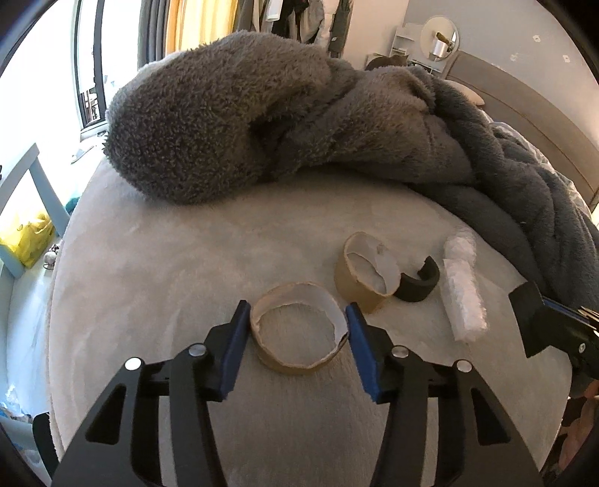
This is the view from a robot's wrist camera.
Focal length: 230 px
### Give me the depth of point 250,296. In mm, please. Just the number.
132

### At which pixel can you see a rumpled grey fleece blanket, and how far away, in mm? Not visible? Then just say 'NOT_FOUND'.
262,123, 145 millimetres

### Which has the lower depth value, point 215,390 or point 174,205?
point 215,390

